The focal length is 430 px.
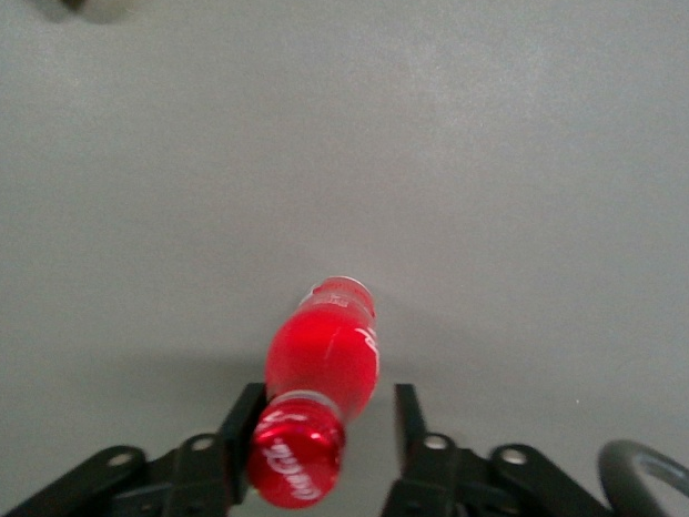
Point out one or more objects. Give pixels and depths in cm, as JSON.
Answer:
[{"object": "bottle", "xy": [324, 365], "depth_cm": 14.8}]

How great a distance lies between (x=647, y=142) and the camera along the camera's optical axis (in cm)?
28.3

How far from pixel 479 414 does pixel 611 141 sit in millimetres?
210

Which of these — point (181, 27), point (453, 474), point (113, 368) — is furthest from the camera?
point (113, 368)

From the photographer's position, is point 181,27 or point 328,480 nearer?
point 328,480

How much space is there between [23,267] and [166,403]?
0.140 m

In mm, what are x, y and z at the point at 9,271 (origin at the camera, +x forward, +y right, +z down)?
(305, -238, 9)

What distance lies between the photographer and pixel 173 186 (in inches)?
11.63

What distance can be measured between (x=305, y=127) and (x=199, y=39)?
9.1 centimetres

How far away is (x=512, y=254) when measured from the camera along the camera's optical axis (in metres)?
0.293

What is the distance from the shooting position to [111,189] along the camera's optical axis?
0.297 meters

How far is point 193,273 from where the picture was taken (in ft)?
0.988

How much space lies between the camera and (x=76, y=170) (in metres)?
0.296

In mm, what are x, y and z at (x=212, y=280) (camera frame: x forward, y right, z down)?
(301, -92, 15)

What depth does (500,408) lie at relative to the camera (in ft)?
0.999

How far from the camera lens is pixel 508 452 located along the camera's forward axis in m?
0.101

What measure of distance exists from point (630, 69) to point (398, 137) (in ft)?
0.526

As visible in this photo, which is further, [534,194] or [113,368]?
[113,368]
